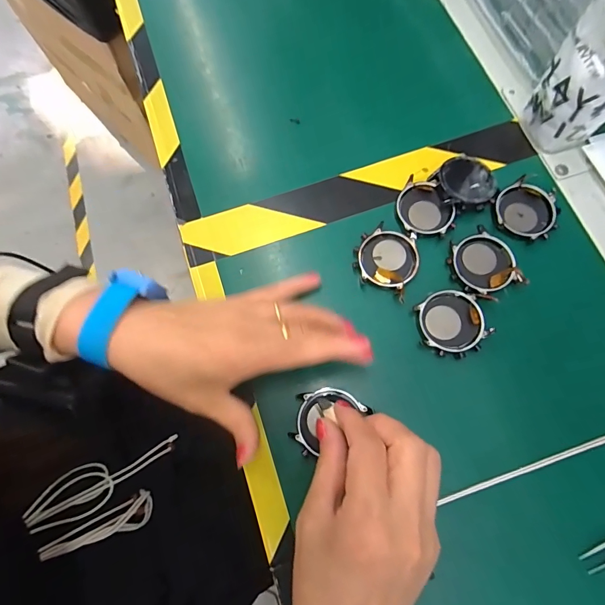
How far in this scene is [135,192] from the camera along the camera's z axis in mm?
1235

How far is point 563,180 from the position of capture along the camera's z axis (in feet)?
1.012

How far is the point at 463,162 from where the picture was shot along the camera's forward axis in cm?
30.2

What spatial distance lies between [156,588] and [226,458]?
0.403 feet

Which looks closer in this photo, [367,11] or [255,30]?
[367,11]

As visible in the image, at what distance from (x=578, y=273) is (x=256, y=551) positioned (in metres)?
0.399

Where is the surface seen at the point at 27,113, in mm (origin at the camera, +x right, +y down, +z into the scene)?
(-914, -629, 1264)

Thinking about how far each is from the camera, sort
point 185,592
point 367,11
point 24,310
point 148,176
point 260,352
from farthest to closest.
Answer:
point 148,176 → point 367,11 → point 185,592 → point 24,310 → point 260,352

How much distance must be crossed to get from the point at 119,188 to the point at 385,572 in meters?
1.322

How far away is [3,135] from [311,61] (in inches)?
44.07

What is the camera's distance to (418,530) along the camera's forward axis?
0.177 m

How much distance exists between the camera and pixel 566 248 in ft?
0.943

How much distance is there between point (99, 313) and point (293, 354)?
121mm

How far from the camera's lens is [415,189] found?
0.994 feet

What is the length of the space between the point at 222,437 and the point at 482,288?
11.96 inches

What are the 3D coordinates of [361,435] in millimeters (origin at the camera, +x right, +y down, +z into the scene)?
(31, 70, 200)

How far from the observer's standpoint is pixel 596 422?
0.257 m

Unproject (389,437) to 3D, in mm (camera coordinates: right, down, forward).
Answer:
(46, 72, 203)

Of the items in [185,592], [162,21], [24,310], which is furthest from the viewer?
[162,21]

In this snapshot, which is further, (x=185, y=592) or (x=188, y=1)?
(x=188, y=1)

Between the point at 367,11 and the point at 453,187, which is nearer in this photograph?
the point at 453,187

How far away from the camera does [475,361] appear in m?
0.290

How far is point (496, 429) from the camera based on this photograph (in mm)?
275
